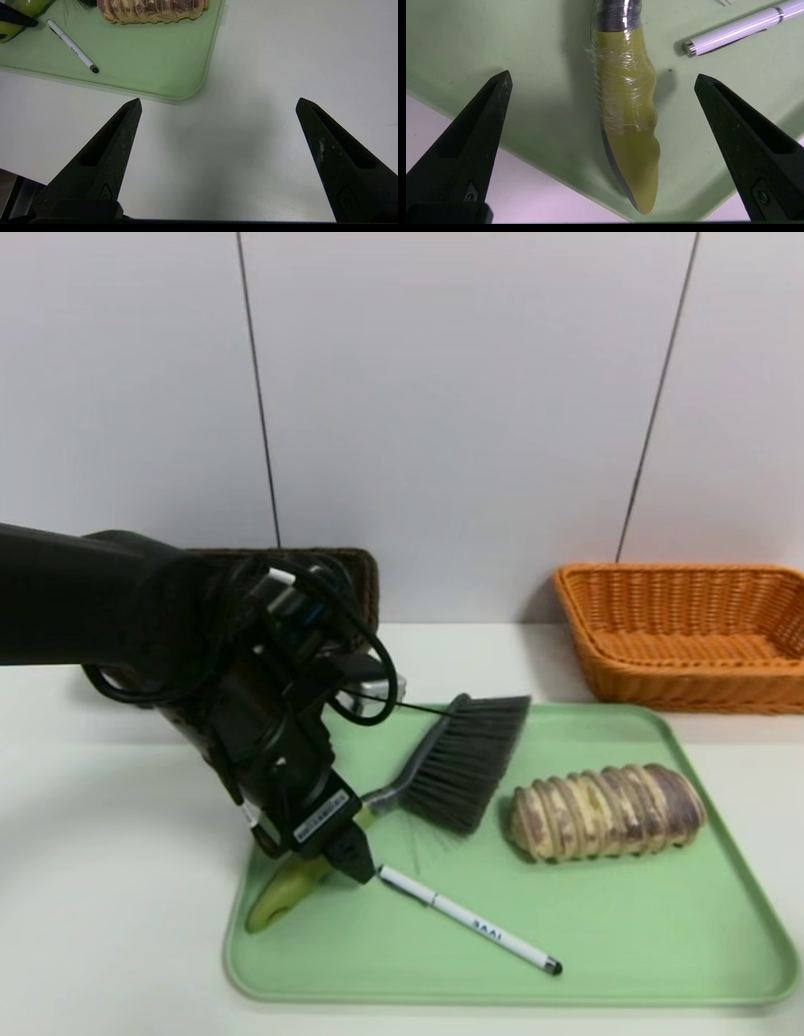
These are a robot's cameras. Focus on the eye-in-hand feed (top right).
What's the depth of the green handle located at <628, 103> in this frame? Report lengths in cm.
That's 11.2 centimeters.
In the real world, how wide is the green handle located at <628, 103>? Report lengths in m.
Probably around 0.026 meters.
